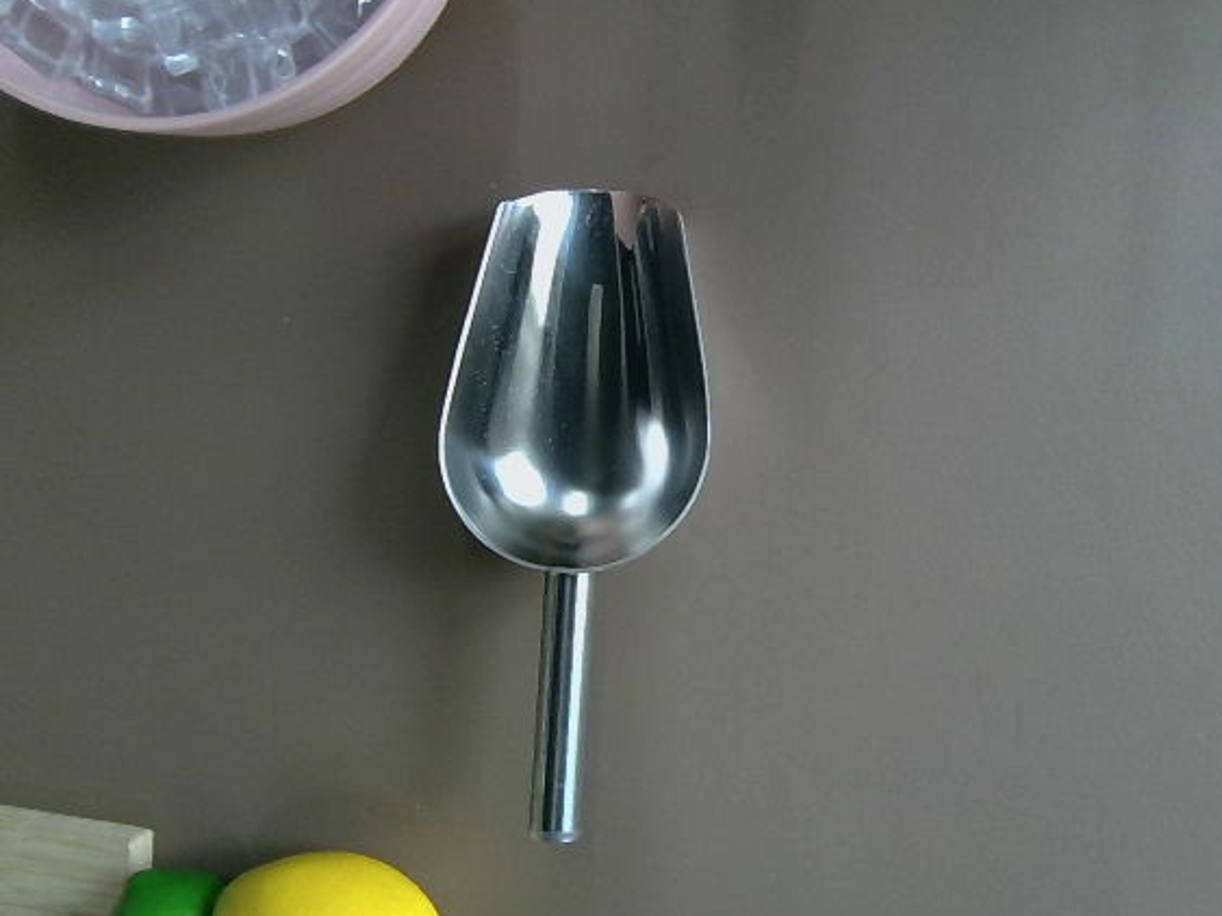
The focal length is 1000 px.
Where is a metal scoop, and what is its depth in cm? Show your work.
Location: (576, 406)
Opposite edges: (575, 192), (575, 838)
Span in the image = 838 - 192 = 646 px
Actual span: about 23.7 cm
Distance from the camera = focal length * actual span / span in the image = 1000 * 23.7 / 646 = 36.7 cm
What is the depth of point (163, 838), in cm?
41.8
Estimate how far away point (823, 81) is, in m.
0.385
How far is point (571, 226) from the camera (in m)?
0.380
